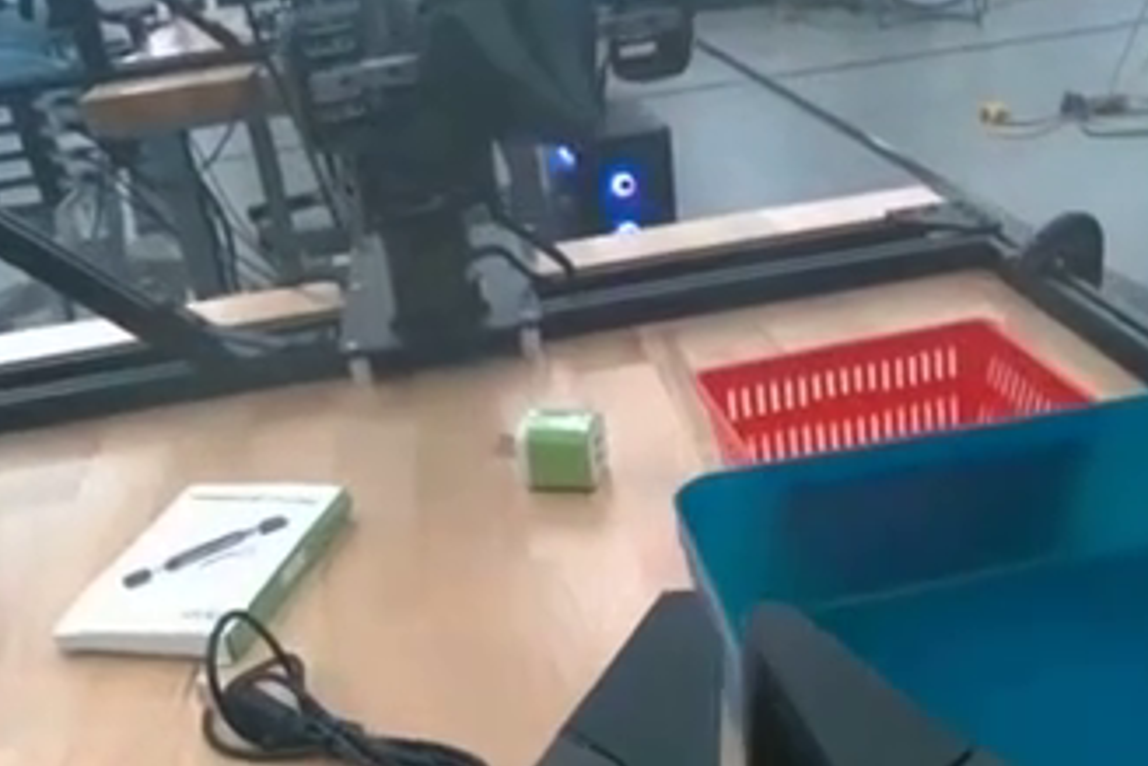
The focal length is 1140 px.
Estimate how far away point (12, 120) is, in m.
1.906
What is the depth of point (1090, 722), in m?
0.388
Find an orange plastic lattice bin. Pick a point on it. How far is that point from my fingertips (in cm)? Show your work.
Where the fingertips would meet: pixel (749, 668), depth ≈ 10.9 cm
Orange plastic lattice bin: pixel (876, 389), depth ≈ 55.4 cm
Ahead = object depth - fingertip depth = 55.4 - 10.9 = 44.5 cm
Right of the fingertips ≈ 10.5 cm
Down from the fingertips ≈ -6.0 cm
Total distance = √(ahead² + right² + down²) = √(44.5² + 10.5² + (-6.0)²) = 46.1 cm
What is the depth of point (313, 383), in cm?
71.4
